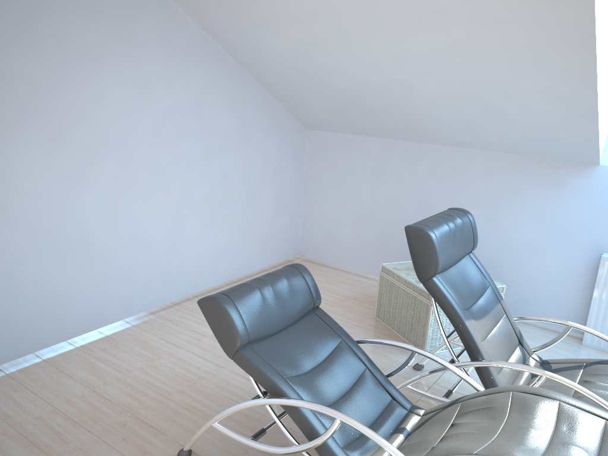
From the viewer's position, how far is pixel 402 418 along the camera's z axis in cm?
268

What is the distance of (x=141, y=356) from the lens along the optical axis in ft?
12.4

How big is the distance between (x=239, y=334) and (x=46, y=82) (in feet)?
7.06

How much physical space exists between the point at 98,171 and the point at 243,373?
5.82ft

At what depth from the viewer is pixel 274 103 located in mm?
5263

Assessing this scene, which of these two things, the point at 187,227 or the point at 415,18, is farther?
the point at 187,227

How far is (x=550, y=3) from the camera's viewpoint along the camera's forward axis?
2.70 meters

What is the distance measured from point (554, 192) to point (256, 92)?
9.26 feet

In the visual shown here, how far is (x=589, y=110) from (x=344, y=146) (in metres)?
2.54

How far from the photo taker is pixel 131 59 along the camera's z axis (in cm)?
384

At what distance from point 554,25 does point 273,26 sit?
1.93 m

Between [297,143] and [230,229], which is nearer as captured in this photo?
[230,229]

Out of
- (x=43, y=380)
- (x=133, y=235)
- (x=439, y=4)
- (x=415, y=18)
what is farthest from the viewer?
(x=133, y=235)

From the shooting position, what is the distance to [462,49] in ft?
11.0

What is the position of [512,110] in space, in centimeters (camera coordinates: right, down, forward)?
(154, -87, 389)

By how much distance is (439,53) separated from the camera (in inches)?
137

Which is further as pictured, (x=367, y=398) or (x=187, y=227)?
(x=187, y=227)

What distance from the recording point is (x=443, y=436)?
2259mm

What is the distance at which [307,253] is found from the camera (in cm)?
612

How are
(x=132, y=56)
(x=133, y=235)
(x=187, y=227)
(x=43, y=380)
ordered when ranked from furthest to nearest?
(x=187, y=227)
(x=133, y=235)
(x=132, y=56)
(x=43, y=380)

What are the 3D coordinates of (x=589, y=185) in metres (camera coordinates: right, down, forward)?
(2.34, -0.35, 4.32)

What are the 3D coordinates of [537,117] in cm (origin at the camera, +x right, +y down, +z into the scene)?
(171, -81, 387)

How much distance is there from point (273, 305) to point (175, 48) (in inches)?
95.9
